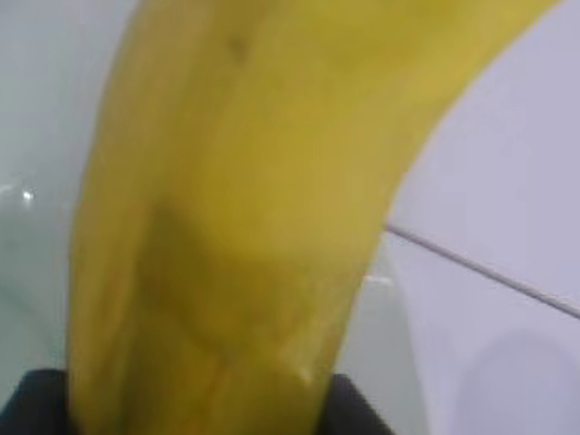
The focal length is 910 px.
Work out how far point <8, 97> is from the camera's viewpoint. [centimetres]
20.0 cm
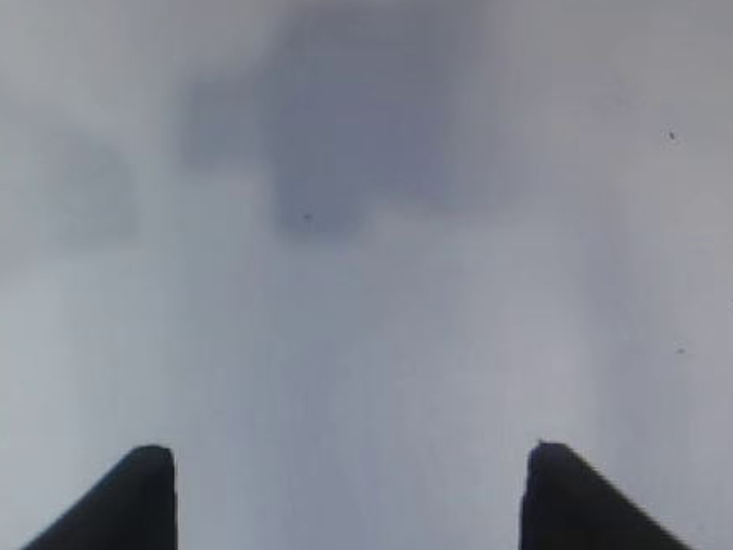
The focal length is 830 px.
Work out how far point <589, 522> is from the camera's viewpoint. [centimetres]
9.4 cm
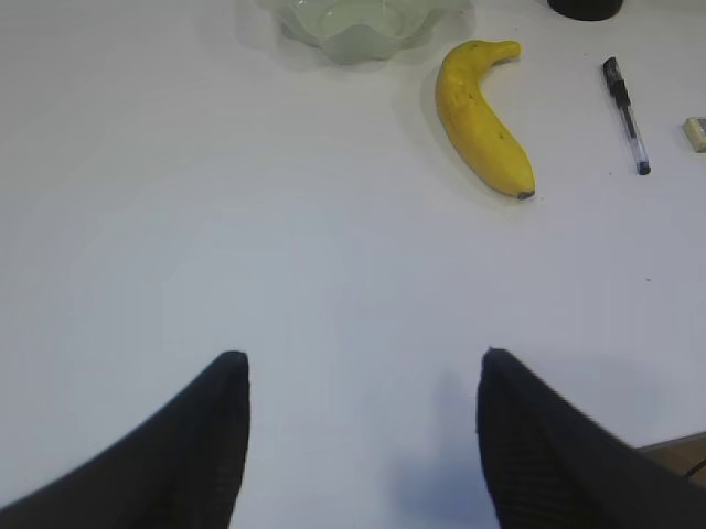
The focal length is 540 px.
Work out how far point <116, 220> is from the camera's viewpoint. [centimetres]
42.9 cm
